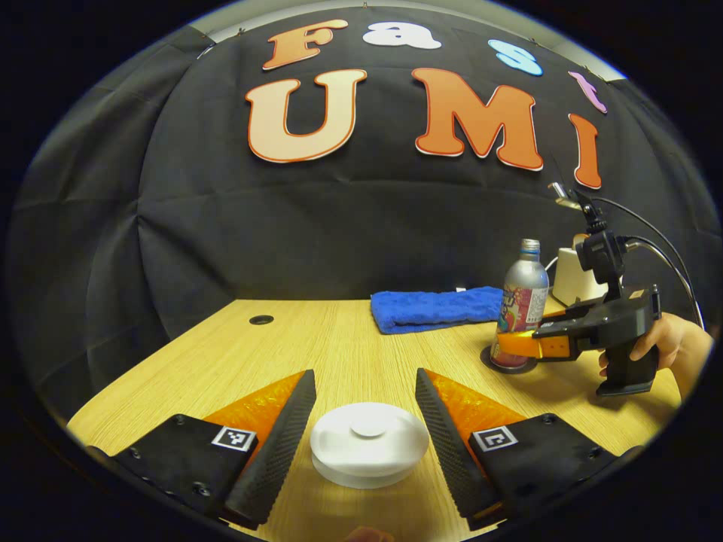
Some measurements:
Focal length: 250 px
<question>distance the point at <227, 202> and the lidded teacup at pixel <369, 443>
In centimeters, please.</question>
<answer>61.9 cm</answer>
<question>distance the point at <394, 300> and the point at <339, 351>
In centimeters, please.</question>
<answer>19.0 cm</answer>
<question>distance the point at <304, 366> and the point at <528, 376>
In centimeters, please.</question>
<answer>32.5 cm</answer>
<question>distance the point at <477, 184> and the point at <244, 321>
In centimeters, please.</question>
<answer>66.0 cm</answer>
<question>What distance separates the lidded teacup at pixel <369, 443> from the camera in centimeters?</question>
<answer>10.4 cm</answer>
